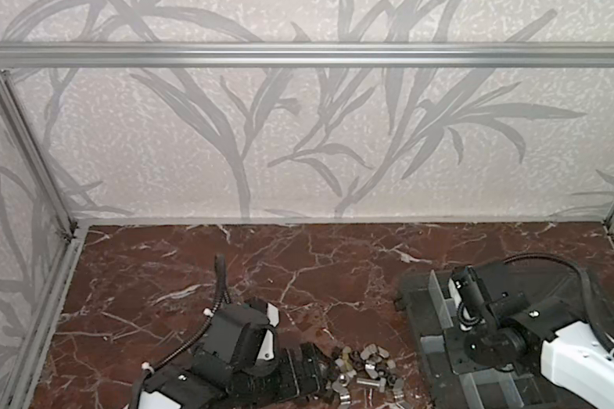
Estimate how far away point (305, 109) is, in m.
1.076
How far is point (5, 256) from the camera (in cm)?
106.0
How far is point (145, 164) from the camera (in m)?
1.171
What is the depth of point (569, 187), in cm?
122.8
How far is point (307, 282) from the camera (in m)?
1.144
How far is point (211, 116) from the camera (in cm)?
109.0
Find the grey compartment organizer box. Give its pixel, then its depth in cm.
(464, 389), 98.4 cm
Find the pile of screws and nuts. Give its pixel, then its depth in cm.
(370, 369), 100.1 cm
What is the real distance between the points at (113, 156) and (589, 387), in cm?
96.2
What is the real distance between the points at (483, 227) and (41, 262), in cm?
93.9
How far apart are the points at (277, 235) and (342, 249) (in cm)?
14.5
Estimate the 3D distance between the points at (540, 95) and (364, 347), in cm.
56.5
